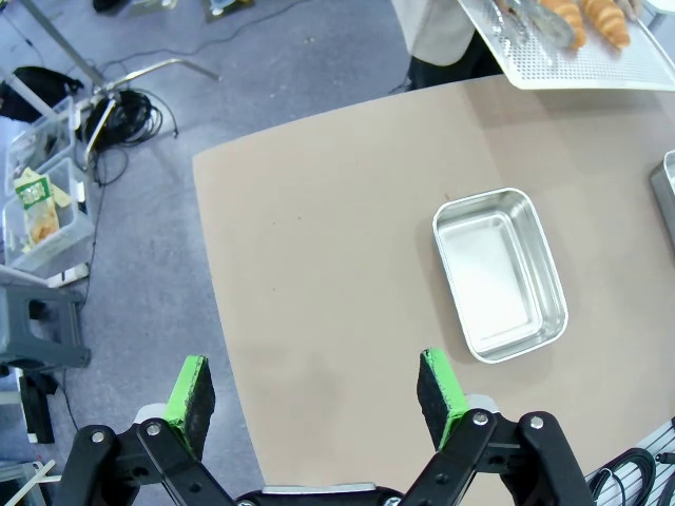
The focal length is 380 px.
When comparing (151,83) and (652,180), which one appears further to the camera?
(151,83)

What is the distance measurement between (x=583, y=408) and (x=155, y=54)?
222.3 centimetres

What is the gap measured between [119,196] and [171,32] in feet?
3.21

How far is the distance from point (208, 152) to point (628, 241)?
620 mm

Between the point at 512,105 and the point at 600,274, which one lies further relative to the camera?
the point at 512,105

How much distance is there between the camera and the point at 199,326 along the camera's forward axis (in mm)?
1411

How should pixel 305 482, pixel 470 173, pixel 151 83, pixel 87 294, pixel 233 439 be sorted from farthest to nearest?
pixel 151 83
pixel 87 294
pixel 233 439
pixel 470 173
pixel 305 482

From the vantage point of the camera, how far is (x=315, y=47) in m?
1.57

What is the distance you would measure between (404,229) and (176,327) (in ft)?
4.00

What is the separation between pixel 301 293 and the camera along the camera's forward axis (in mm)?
464

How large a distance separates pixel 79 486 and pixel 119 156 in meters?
1.87

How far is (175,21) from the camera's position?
1731mm

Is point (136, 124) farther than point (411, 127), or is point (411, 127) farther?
point (136, 124)

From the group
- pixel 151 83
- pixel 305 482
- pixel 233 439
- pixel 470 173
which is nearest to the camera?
pixel 305 482

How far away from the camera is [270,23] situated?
1.64 metres

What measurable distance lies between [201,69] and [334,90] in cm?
61.4

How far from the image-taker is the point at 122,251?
150.4 cm

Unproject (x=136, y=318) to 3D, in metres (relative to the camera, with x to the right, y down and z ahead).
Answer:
(-0.801, 0.240, 1.444)

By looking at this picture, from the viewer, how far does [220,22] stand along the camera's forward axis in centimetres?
168.2

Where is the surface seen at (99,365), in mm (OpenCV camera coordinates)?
(-1000, 454, 1421)

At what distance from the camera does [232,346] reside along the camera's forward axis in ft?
1.51

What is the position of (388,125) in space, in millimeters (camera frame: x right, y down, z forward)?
(81, -184, 496)

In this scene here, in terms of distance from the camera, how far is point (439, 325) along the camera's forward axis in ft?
1.45
